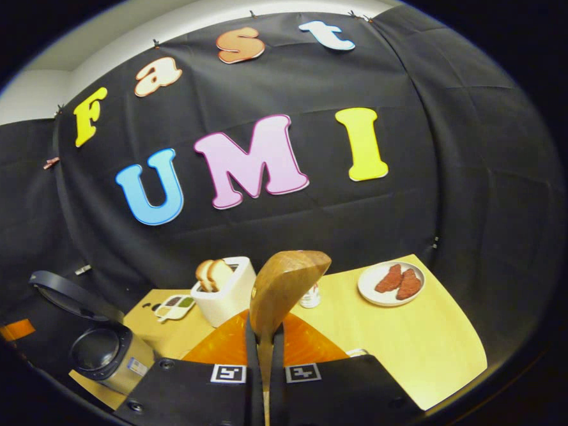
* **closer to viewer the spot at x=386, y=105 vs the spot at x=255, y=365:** The spot at x=255, y=365
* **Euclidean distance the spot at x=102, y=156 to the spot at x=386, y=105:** 49.0 in
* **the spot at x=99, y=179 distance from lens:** 26.3 in
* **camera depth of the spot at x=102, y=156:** 25.0 in
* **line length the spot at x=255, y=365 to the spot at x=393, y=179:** 31.4 in
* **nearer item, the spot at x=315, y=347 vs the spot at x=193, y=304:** The spot at x=315, y=347
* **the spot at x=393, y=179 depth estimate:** 27.6 in
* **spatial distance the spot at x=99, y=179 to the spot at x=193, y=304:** 30.9 in
